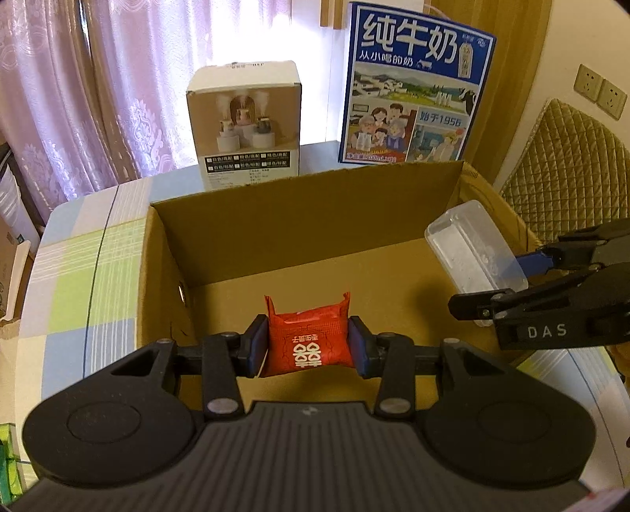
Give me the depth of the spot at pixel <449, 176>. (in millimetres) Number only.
298
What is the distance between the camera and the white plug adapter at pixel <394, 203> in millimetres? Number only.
Not in this picture
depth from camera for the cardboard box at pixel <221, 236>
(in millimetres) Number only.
268
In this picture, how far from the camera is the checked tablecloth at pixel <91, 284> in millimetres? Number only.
306
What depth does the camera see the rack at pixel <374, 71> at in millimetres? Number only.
Not in the image
